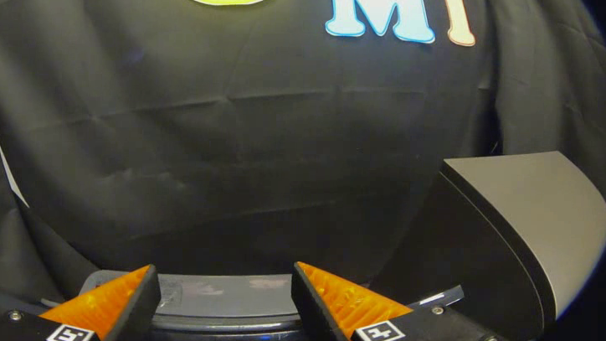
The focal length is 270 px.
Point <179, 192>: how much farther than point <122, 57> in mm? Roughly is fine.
179 millimetres.
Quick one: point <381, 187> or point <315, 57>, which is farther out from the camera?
Point <381, 187>.
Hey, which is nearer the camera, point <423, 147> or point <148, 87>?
Point <148, 87>.
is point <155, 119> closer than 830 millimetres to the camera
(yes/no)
Yes.
